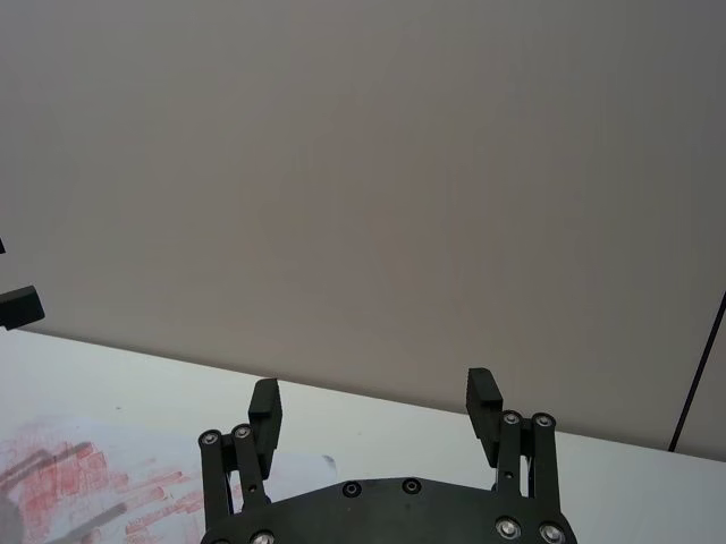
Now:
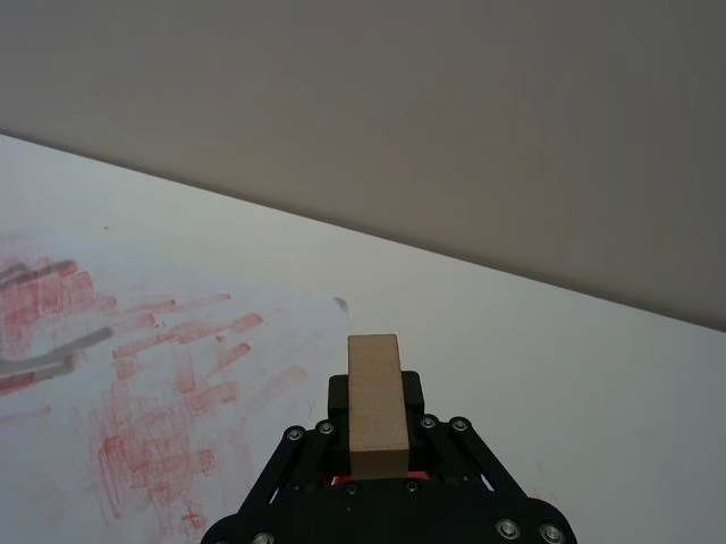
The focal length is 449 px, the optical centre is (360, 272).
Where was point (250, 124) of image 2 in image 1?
[245, 310]
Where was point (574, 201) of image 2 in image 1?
[514, 352]
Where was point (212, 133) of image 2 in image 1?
[213, 318]
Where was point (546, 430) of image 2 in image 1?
out of view
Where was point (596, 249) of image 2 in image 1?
[542, 390]
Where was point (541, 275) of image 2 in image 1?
hidden
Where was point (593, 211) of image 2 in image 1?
[531, 359]
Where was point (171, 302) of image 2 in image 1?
[178, 473]
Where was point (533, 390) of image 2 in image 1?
hidden
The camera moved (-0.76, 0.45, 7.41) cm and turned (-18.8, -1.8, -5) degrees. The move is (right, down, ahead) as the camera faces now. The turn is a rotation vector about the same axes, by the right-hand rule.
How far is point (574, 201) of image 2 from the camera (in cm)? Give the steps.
Same point in image 1: (514, 352)
Lens distortion: small
Corrected for the turn = (514, 352) rotated by (18.8, 1.8, 5) degrees = (527, 217)
Shift in x = 527 - 574 = -47 px
Pixels from centre = 527 - 360 = 167 px
Depth = (focal length · move right - pixels from centre · move ahead) / shift = (449 · (-0.76) - 167 · 7.41) / (-47) = (-341.24 - 1237.47) / (-47) = -1578.71 / (-47) = 33.6 cm
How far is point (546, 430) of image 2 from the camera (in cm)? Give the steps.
Same point in image 1: out of view, so can't triangulate
Estimated depth ≈ 28.0 cm
